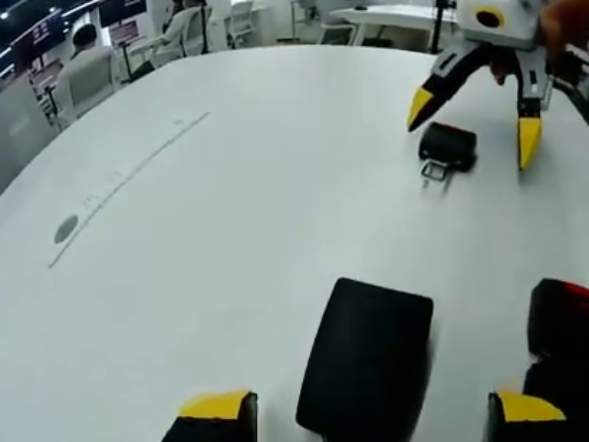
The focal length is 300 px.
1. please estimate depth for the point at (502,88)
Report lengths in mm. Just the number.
396
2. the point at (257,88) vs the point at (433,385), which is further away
point at (257,88)
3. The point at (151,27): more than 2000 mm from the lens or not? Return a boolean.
True
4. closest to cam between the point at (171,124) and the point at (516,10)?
point at (516,10)
